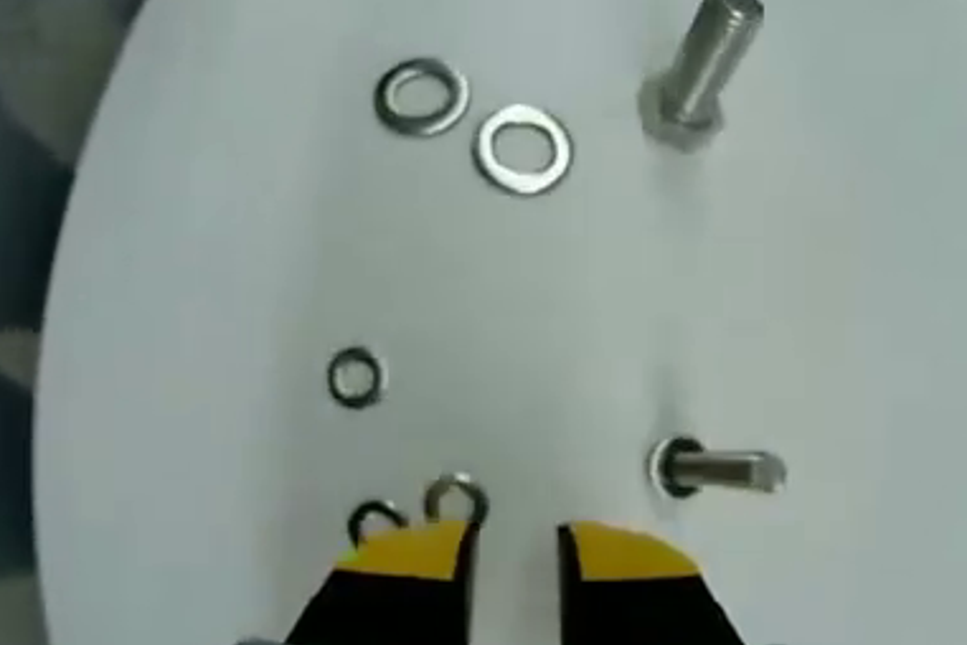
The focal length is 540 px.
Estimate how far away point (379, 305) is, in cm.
16.5
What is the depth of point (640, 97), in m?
0.19
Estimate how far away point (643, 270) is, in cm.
17.1
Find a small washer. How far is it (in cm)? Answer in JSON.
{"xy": [516, 118], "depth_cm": 18.6}
